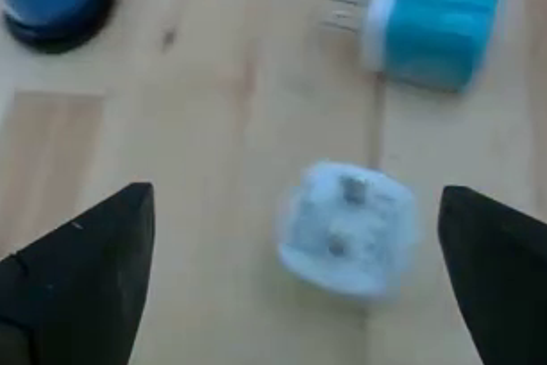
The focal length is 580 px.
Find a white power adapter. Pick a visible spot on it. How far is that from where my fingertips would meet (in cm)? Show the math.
Where the fingertips would meet: pixel (300, 208), depth ≈ 10.9 cm
White power adapter: pixel (347, 235), depth ≈ 13.3 cm
Forward = object depth - fingertip depth = 13.3 - 10.9 = 2.4 cm
Right of the fingertips ≈ 1.3 cm
Down from the fingertips ≈ 1.0 cm
Distance = √(forward² + right² + down²) = √(2.4² + 1.3² + 1.0²) = 2.9 cm
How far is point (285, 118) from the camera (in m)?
0.19
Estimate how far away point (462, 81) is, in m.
0.17
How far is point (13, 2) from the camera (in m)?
0.21
